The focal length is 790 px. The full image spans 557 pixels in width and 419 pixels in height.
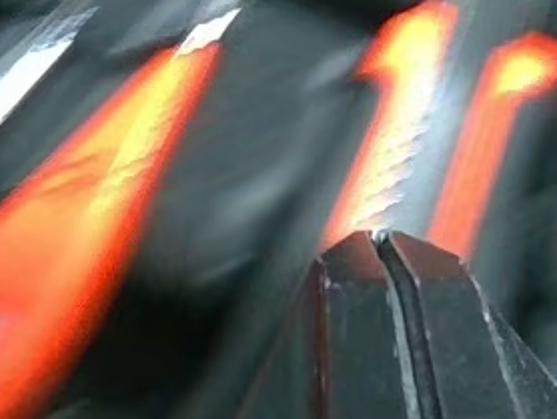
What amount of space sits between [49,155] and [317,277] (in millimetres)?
51

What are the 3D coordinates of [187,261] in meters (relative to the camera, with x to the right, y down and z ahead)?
(-0.012, 0.007, 0.105)

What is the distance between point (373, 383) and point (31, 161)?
67mm

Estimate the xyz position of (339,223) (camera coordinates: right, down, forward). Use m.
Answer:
(0.008, 0.002, 0.109)

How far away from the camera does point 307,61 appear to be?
12.8cm

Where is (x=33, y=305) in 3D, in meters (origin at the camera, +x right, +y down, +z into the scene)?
(-0.030, 0.012, 0.098)

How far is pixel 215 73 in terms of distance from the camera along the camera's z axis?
0.409 feet

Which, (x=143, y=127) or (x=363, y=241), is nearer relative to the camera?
(x=363, y=241)

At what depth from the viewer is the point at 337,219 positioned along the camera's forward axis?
10.9 centimetres

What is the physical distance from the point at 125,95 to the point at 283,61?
26 millimetres

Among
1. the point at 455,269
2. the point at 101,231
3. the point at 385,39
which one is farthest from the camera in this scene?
the point at 385,39

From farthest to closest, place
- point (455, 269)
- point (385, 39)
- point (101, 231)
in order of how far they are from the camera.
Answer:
point (385, 39) > point (101, 231) > point (455, 269)

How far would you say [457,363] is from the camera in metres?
0.066

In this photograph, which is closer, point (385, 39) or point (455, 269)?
point (455, 269)

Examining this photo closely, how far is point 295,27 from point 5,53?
0.151 ft

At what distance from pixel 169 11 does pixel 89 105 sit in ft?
0.077

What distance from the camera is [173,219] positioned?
108 mm

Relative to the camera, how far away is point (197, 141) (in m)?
0.117

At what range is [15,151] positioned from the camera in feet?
0.367

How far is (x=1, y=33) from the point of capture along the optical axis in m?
0.123

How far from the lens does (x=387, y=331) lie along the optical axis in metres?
0.069

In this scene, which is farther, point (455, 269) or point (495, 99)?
point (495, 99)

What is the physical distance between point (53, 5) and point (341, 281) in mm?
78
